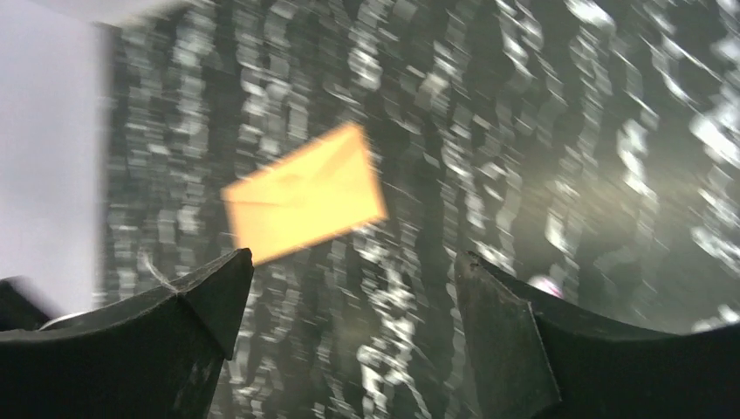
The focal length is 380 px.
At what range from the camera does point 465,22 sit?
0.366 metres

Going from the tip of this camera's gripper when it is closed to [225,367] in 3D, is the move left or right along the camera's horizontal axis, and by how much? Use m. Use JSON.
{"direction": "left", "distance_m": 0.037}

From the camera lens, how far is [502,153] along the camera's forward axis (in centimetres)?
34.5

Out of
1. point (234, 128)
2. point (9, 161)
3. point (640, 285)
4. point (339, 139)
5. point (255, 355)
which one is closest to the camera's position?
point (640, 285)

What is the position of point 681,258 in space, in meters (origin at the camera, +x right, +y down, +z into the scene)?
(0.232, 0.034, 0.279)

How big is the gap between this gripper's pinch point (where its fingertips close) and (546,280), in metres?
0.238

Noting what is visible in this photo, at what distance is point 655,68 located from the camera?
291mm

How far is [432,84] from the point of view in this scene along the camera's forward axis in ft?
1.245

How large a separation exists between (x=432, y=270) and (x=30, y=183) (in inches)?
27.73

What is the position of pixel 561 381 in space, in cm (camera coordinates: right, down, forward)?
(3.3, 2.9, 6.5)

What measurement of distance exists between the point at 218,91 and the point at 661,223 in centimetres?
53.8

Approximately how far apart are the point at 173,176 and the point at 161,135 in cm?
7.6

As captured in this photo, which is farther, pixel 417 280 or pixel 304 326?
pixel 304 326

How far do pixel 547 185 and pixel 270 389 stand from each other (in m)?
0.398

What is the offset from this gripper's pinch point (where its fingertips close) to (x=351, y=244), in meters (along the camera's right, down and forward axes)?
(-0.014, 0.017, 0.271)

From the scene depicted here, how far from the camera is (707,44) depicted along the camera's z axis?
0.907 ft

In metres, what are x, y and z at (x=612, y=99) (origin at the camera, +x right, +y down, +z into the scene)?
(0.196, -0.092, 0.304)

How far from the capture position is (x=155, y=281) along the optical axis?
59.4 cm

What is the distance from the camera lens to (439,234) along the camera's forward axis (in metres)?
0.371

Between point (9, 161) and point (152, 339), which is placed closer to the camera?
point (152, 339)

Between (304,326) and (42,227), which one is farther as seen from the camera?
(42,227)

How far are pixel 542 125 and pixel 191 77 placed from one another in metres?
0.501

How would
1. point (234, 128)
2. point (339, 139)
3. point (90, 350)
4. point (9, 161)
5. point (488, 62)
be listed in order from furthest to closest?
1. point (9, 161)
2. point (234, 128)
3. point (339, 139)
4. point (488, 62)
5. point (90, 350)

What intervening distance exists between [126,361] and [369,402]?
0.378m

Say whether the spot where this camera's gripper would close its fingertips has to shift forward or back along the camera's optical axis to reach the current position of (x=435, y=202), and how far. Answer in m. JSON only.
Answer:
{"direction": "forward", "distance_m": 0.225}

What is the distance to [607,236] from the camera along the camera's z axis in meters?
0.303

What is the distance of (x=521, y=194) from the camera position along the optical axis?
0.335 m
